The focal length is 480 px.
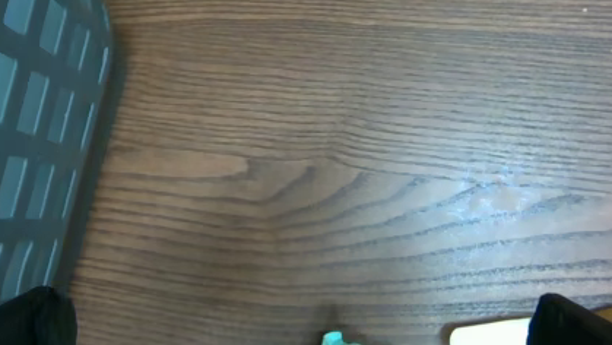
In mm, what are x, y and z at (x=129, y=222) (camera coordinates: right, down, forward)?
(-106, 30, 285)

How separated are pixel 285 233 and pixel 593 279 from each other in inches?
6.54

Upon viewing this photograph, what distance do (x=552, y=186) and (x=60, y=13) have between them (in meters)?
0.261

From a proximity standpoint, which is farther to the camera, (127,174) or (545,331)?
(127,174)

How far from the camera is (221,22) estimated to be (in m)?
0.295

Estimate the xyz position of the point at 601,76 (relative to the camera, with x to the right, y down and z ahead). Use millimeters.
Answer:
(166, -54, 266)

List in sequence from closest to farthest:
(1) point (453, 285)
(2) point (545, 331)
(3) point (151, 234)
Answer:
(2) point (545, 331) → (1) point (453, 285) → (3) point (151, 234)

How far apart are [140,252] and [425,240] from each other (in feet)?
0.541

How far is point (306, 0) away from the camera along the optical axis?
0.954 feet

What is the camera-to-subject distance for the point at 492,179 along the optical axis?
26.6 cm

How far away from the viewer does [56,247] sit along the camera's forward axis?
9.35 inches

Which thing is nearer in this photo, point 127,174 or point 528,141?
point 528,141

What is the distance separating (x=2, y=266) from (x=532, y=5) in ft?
1.000

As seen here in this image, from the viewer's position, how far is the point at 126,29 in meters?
0.301

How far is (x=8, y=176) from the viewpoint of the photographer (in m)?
0.187

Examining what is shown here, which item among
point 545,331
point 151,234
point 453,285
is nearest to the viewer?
point 545,331

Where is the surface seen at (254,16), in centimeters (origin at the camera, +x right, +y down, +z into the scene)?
(-3.2, -9.8, 29.3)

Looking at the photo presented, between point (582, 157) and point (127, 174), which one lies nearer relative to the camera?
point (582, 157)

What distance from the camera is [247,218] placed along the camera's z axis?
27.8 centimetres

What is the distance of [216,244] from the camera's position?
27.8cm

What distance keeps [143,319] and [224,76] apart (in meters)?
0.151

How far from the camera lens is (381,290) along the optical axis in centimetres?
26.5

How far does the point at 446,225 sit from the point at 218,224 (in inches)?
5.09
